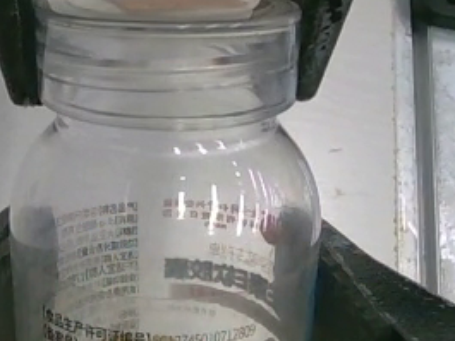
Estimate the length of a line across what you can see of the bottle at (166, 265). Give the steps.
Actual span ~ 4.6 cm
Edge pixels: (12, 265), (315, 265)
Apparent span = 315 - 12 = 303 px
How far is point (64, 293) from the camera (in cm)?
9.4
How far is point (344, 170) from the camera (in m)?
0.28
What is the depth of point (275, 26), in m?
0.09
